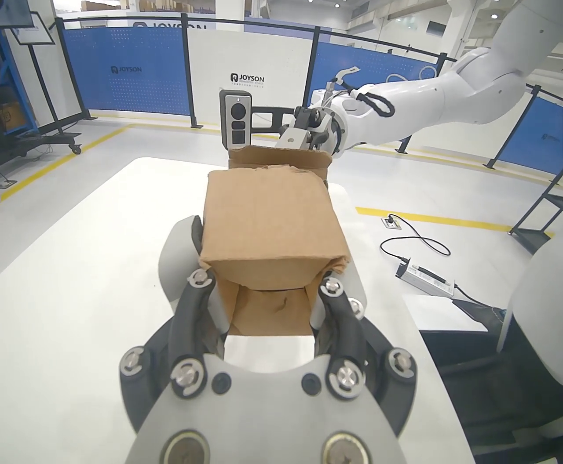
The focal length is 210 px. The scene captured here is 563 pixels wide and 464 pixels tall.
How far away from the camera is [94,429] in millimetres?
166

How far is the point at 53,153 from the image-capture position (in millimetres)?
1884

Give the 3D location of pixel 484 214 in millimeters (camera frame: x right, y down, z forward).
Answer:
(1988, -197, 1820)

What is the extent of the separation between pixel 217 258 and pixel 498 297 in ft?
5.687

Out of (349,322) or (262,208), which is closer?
(349,322)

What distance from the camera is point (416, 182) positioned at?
2.198m

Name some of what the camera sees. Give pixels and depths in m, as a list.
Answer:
- carton (268,212): 0.110 m

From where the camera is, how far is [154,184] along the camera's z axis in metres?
0.481

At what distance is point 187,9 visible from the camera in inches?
120.02

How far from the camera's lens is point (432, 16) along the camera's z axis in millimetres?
3297

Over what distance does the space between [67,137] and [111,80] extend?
1206 millimetres

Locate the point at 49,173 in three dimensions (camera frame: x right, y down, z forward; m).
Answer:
(-1.808, -0.515, 1.603)

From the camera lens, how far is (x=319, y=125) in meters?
0.211

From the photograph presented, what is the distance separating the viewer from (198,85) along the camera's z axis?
249.6 cm

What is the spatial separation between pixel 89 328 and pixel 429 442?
38.7 centimetres

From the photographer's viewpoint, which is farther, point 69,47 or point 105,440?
point 69,47

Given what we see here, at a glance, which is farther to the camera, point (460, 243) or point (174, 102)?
point (174, 102)

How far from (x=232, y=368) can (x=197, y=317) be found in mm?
24
